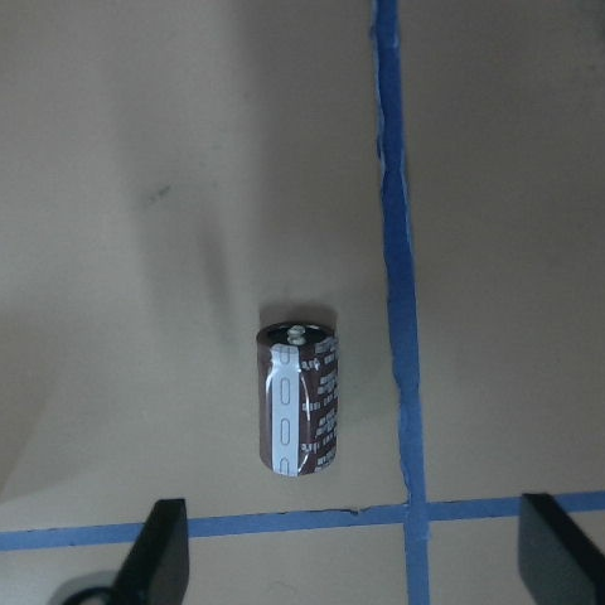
- Along the gripper's pointing direction, would the capacitor seen at (300, 398) lie beyond a 10 centimetres advance?
- No
- Does the capacitor seen at (300, 398) lie on the left-hand or right-hand side of the gripper?
- Left
- As seen by the hand camera, should the hand move up or down to line up on the capacitor seen at (300, 398)?
- Up
